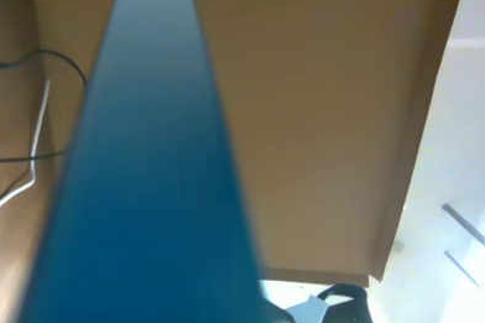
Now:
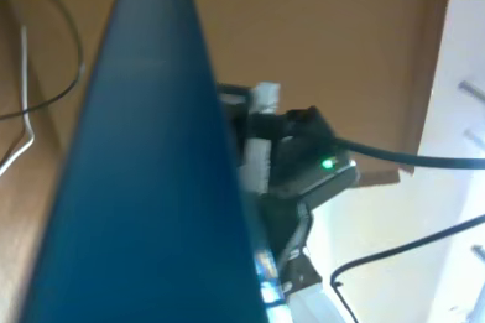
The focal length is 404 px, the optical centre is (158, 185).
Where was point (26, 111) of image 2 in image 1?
[33, 158]
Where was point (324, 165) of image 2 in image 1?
moved
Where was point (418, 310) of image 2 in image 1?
out of view
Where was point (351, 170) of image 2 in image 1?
moved
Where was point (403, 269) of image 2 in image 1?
out of view
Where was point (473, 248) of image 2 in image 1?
out of view
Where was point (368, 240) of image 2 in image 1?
out of view
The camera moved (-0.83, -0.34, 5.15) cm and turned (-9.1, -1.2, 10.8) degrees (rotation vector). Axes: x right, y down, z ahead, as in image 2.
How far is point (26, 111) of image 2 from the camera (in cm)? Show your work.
Match in image 1: (33, 158)
Lens distortion: small
With the camera's turn undone = (33, 158) rotated by (9.1, 1.2, -10.8) degrees = (31, 117)
Disparity in y = 117 − 111 = 6 px, too small to triangulate
Depth by eye ≈ 74.8 cm
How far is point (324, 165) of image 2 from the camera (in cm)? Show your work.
Match in image 1: it moved, so can't triangulate
Depth by eye ≈ 29.5 cm
